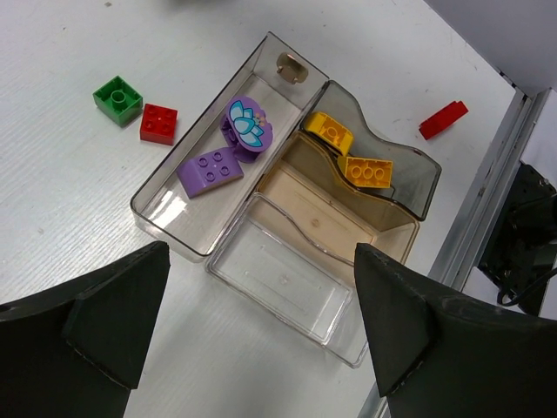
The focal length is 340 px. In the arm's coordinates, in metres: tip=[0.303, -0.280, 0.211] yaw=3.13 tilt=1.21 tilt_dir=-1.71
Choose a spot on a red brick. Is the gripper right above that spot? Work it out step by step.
Red brick: at (158, 122)
Going straight down, the gripper lands at: (200, 288)
Offset right in the picture ≈ -0.055 m
Offset up in the picture ≈ 0.154 m
Picture right, in the arm's axes = (cos(yaw), sin(yaw)) = (cos(3.13), sin(3.13)) = (-1.000, 0.012)
Picture up, in the arm's axes = (-sin(yaw), cos(yaw)) = (-0.012, -1.000)
Move = offset right × picture right + offset up × picture up = -0.055 × (-1.000, 0.012) + 0.154 × (-0.012, -1.000) = (0.053, -0.155) m
Target = tip + move = (0.303, -0.280) + (0.053, -0.155) = (0.356, -0.435) m
Length of the move = √(0.053² + (-0.155)²) = 0.164 m
Lined up (within 0.02 m)? 0.164 ≥ 0.02, so no
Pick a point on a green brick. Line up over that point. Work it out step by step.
Green brick: at (117, 98)
Going straight down, the gripper lands at: (200, 288)
Offset right in the picture ≈ -0.096 m
Offset up in the picture ≈ 0.175 m
Picture right, in the arm's axes = (cos(yaw), sin(yaw)) = (cos(3.13), sin(3.13)) = (-1.000, 0.012)
Picture up, in the arm's axes = (-sin(yaw), cos(yaw)) = (-0.012, -1.000)
Move = offset right × picture right + offset up × picture up = -0.096 × (-1.000, 0.012) + 0.175 × (-0.012, -1.000) = (0.094, -0.176) m
Target = tip + move = (0.303, -0.280) + (0.094, -0.176) = (0.397, -0.456) m
Length of the move = √(0.094² + (-0.176)²) = 0.200 m
Lined up before the move (within 0.02 m)? 0.200 ≥ 0.02, so no
